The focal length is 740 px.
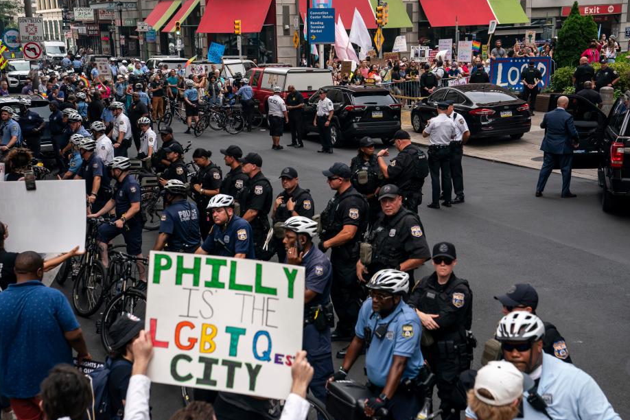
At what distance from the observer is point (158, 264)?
420cm

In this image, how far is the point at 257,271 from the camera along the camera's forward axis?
413cm

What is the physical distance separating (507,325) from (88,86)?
25495mm

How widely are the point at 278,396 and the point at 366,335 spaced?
4.38 ft

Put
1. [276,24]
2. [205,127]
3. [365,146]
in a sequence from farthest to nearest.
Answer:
[276,24] → [205,127] → [365,146]

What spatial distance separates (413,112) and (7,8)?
4923cm

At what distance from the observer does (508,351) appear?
407cm

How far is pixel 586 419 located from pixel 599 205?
1034cm

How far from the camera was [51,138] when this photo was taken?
56.2 feet

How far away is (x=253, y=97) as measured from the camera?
2482 centimetres

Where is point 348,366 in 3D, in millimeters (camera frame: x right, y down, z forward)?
(232, 1072, 5091)

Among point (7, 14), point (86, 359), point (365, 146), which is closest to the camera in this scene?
point (86, 359)

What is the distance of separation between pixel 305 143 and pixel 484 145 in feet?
17.3

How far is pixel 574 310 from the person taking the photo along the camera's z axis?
338 inches

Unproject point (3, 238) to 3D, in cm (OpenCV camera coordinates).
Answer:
(-258, 24, 615)

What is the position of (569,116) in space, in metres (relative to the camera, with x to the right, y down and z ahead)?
(4.65, -1.71, 13.61)

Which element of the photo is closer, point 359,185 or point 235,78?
point 359,185

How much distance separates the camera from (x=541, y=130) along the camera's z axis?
21759 millimetres

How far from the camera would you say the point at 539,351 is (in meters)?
4.07

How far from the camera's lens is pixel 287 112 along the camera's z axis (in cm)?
2106

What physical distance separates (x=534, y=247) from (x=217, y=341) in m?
7.99
